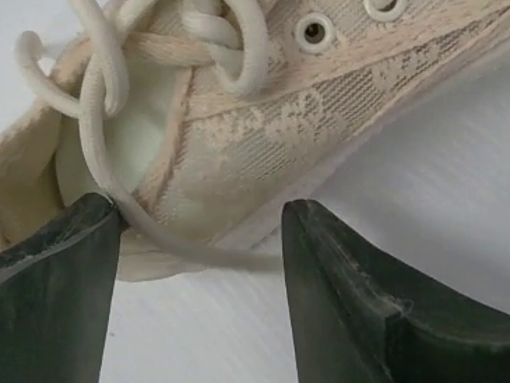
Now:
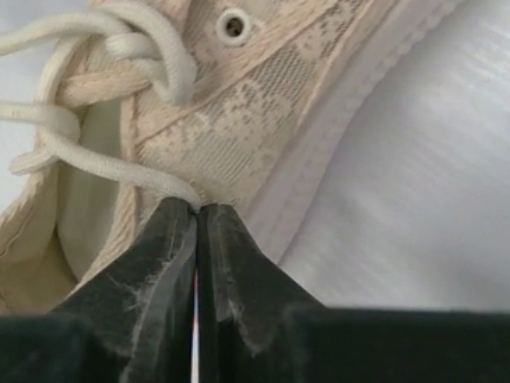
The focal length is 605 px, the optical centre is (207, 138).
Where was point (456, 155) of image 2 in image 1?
out of view
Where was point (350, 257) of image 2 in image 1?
hidden
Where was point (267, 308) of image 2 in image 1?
on the gripper
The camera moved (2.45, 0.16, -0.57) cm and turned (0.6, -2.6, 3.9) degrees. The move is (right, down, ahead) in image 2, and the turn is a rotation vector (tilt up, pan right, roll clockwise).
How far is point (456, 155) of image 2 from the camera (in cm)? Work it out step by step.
Same point in image 1: out of view, so can't triangulate
Depth ≈ 16.7 cm
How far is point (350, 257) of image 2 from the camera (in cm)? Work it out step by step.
Same point in image 1: hidden, so can't triangulate
Depth ≈ 19.0 cm
